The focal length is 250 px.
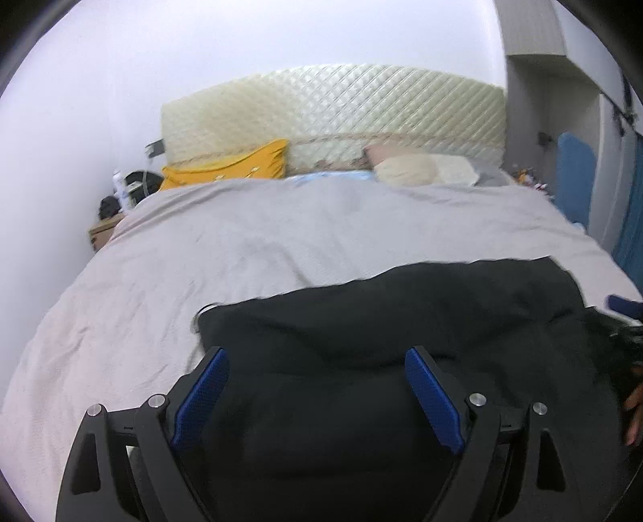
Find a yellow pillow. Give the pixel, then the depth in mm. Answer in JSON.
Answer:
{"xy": [233, 162], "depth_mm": 922}

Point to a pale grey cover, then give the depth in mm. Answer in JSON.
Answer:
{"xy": [249, 249], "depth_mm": 494}

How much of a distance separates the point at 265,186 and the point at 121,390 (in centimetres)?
68.4

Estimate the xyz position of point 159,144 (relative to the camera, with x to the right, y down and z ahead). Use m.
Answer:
(-0.899, -0.761, 1.014)

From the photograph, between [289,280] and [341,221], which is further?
[341,221]

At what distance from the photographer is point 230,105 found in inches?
33.42

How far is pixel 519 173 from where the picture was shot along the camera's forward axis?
3.040ft

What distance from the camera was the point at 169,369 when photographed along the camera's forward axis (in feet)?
0.907

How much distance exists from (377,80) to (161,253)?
1.057 meters

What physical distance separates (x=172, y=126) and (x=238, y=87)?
38.9cm

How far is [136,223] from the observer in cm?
69.3

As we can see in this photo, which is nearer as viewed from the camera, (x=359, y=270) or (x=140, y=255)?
(x=359, y=270)

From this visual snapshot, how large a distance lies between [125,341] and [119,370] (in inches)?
2.51

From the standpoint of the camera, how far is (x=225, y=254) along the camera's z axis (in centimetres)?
49.4

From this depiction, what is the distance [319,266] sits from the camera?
425mm

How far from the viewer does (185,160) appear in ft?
3.242

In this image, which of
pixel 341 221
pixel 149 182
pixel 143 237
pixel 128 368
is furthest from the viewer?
pixel 149 182

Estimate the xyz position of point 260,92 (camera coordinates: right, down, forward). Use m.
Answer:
(-0.258, -0.819, 0.824)

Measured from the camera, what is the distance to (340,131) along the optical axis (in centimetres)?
93.3
